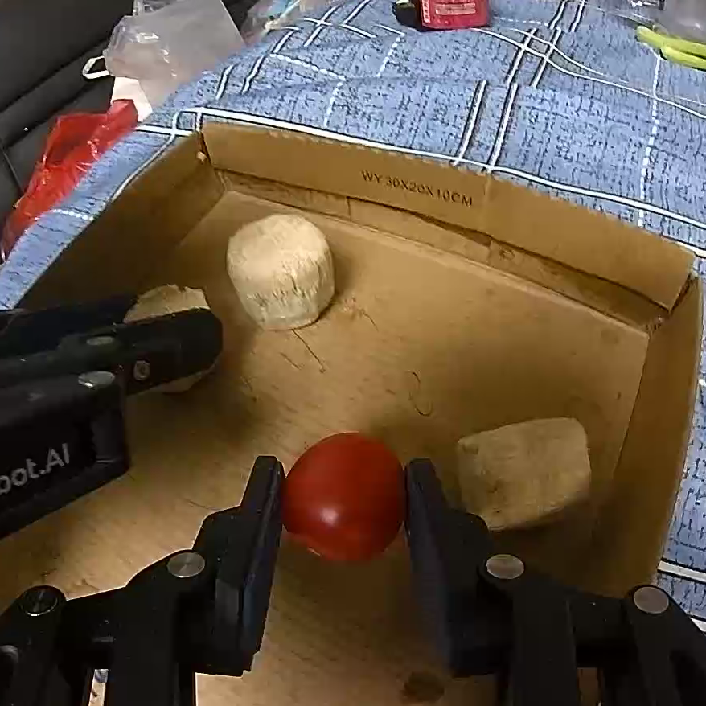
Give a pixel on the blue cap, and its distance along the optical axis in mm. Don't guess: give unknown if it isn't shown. unknown
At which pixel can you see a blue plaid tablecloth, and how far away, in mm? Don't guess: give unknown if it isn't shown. column 588, row 110, 208 millimeters
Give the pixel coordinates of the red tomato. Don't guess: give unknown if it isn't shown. column 344, row 496
